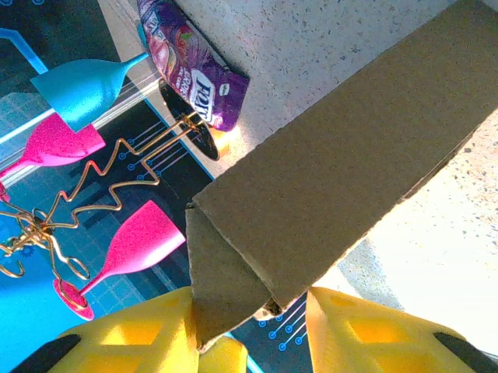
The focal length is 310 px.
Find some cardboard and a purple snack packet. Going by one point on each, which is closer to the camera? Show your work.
Cardboard: pixel (282, 215), depth: about 8.4 cm
Purple snack packet: pixel (189, 64), depth: about 31.9 cm
Compare the depths: 8.4 < 31.9
Closer: cardboard
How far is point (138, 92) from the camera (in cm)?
78.5
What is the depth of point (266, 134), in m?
0.350
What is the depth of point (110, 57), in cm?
66.4
